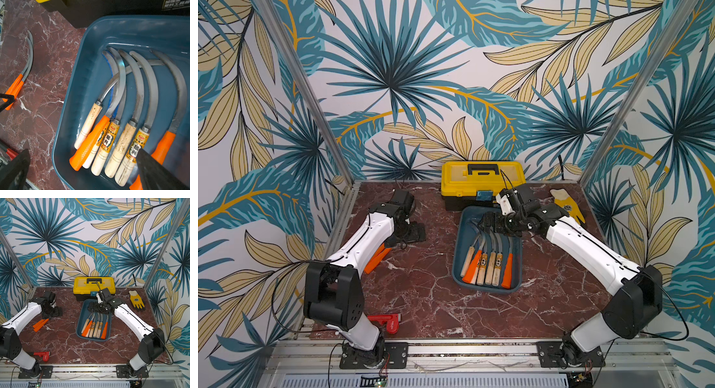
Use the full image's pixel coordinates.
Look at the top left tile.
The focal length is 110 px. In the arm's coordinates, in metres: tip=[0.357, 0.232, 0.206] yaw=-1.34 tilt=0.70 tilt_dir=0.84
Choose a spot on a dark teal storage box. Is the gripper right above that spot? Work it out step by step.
Dark teal storage box: pixel (146, 26)
Where the gripper would land: (114, 123)
Offset right in the image ~ 0.067 m
Offset up in the image ~ 0.171 m
Image right, in the arm's axes = (cos(yaw), sin(yaw)) = (cos(-1.34), sin(-1.34)) = (0.229, -0.973)
Image up, in the arm's axes = (-sin(yaw), cos(yaw)) = (0.973, 0.229)
Move = offset right * image right + offset up * image up = 0.067 * (0.229, -0.973) + 0.171 * (0.973, 0.229) = (0.182, -0.026) m
Goal = tip + move = (0.357, 0.232) + (0.182, -0.026) = (0.539, 0.206) m
Length of the move = sqrt(0.182**2 + (-0.026)**2) = 0.184 m
Lined up (within 0.02 m)? 0.184 >= 0.02, so no
